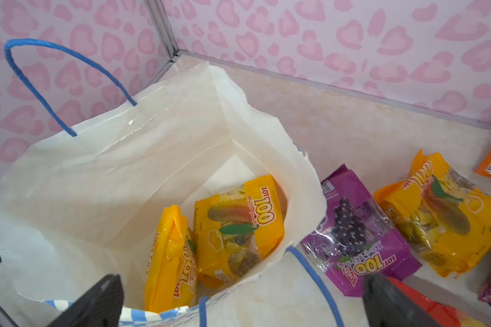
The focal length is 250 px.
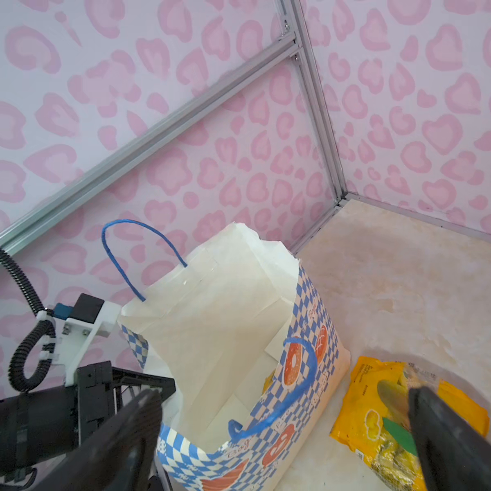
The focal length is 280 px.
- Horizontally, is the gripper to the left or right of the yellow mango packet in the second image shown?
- left
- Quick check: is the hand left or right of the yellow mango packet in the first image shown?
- left
